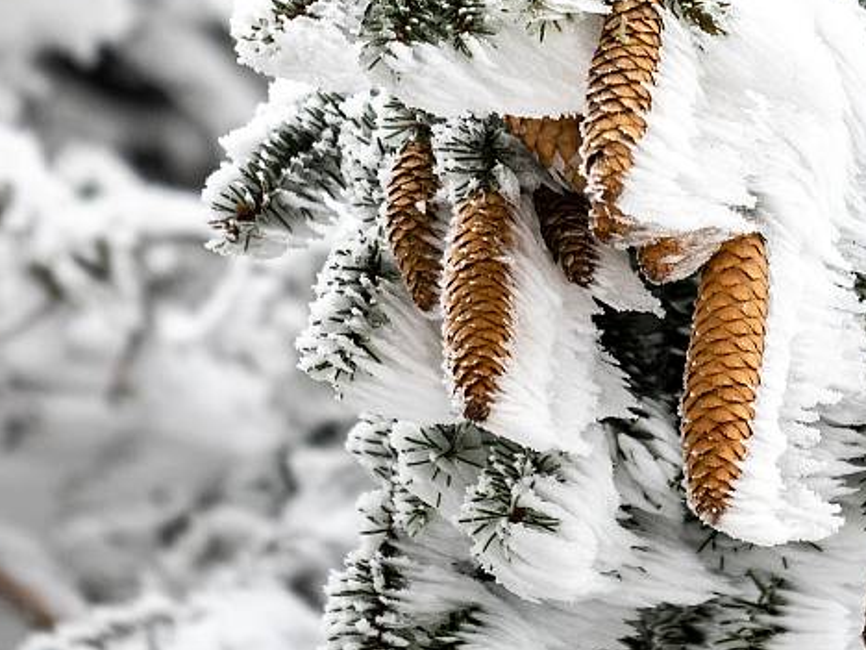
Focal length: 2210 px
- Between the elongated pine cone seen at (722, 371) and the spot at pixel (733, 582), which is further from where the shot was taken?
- the spot at pixel (733, 582)
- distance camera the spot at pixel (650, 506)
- 110.1 cm
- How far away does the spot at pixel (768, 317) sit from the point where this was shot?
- 94.7 cm
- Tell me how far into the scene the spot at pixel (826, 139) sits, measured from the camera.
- 98.4 cm
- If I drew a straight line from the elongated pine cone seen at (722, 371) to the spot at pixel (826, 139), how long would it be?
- 12.1 cm
